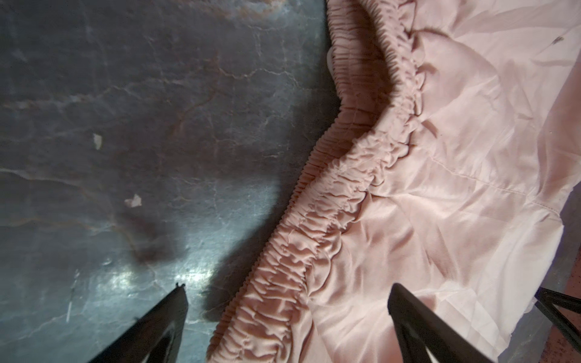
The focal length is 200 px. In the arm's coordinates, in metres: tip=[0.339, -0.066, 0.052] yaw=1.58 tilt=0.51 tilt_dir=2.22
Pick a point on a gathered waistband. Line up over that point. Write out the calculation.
Gathered waistband: pixel (314, 239)
Going straight down, the gripper lands at: (267, 267)
Gap right in the image: about 0.030 m
Gap up in the image: about 0.011 m
Image right, in the arm's axes = (cos(yaw), sin(yaw)) = (cos(1.58), sin(1.58)) = (-0.009, 1.000)
Image up, in the arm's axes = (-sin(yaw), cos(yaw)) = (-1.000, -0.009)
Move = gap right * image right + gap up * image up = 0.030 * (-0.009, 1.000) + 0.011 * (-1.000, -0.009) = (-0.011, 0.030) m
Target = tip + move = (0.339, -0.066) + (-0.011, 0.030) = (0.328, -0.036) m
Distance to move = sqrt((-0.011)^2 + 0.030^2) = 0.032 m
Lined up before moving (within 0.02 m)? 0.032 >= 0.02, so no
